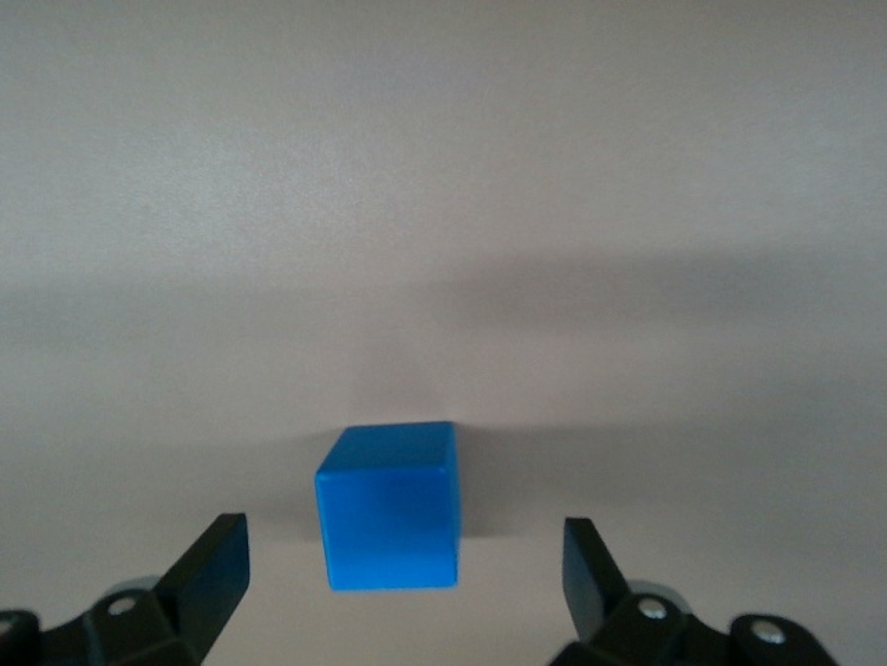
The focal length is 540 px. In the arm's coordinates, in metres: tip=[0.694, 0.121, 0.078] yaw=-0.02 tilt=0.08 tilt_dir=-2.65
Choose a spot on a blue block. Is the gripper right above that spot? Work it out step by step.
Blue block: at (391, 508)
Going straight down, the gripper lands at: (423, 482)
Gap right in the picture ≈ -0.012 m
Gap up in the picture ≈ -0.010 m
Picture right, in the arm's axes = (cos(yaw), sin(yaw)) = (cos(-0.02), sin(-0.02)) = (1.000, -0.020)
Picture up, in the arm's axes = (-sin(yaw), cos(yaw)) = (0.020, 1.000)
Move = gap right · picture right + gap up · picture up = -0.012 · (1.000, -0.020) + (-0.010) · (0.020, 1.000) = (-0.012, -0.010) m
New position = tip + move = (0.694, 0.121) + (-0.012, -0.010) = (0.682, 0.111) m
Distance to move = √((-0.012)² + (-0.010)²) = 0.016 m
Lined up (within 0.02 m)? 0.016 < 0.02, so yes
